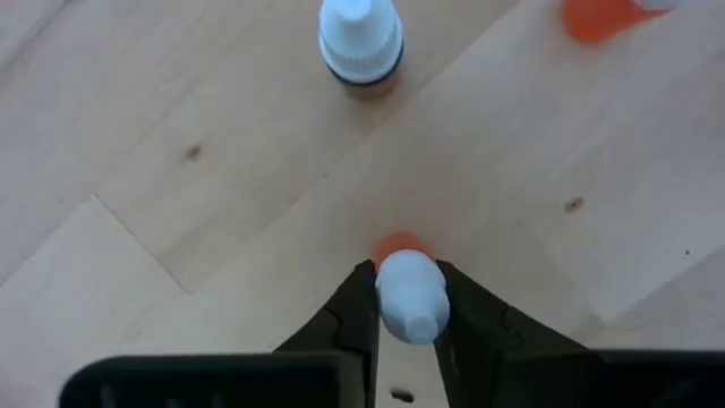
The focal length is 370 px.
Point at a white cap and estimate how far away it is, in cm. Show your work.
Location: (410, 291)
Opposite edges: (380, 304), (446, 291)
Size in pixels = √((446 - 380)² + (304 - 291)²) = 67 px
Actual size ≈ 1.5 cm
Depth = focal length × actual size / size in pixels = 370 × 1.5 / 67 = 8.3 cm
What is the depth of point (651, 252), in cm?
11.2
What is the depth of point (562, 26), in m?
0.104
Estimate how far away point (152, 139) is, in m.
0.117
